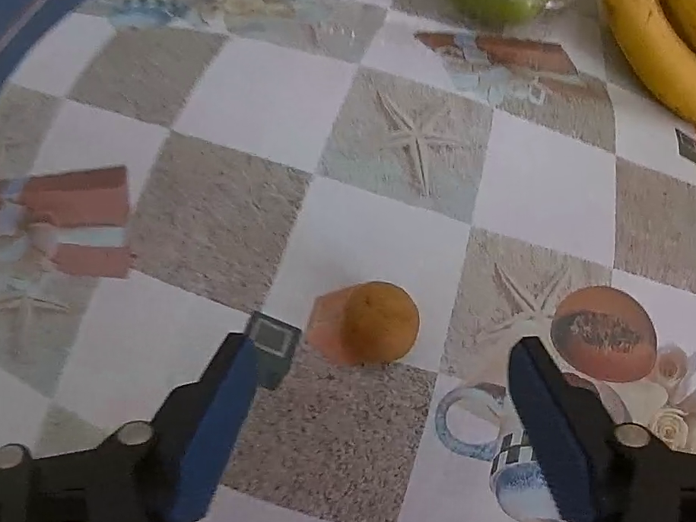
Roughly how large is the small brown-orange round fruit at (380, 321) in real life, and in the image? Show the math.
True size ≈ 2.6 cm
Edge pixels: (380, 282), (380, 363)
Size in the image = 363 - 282 = 81 px
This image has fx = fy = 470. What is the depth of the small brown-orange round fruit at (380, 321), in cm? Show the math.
Depth = focal length * true size / size in the image = 470 * 2.6 / 81 = 15.1 cm
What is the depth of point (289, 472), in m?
0.138
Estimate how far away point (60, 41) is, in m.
0.202
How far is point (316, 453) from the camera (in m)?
0.142
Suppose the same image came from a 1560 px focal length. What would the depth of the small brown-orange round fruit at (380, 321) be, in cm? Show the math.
Depth = focal length * true size / size in the image = 1560 * 2.6 / 81 = 50.1 cm
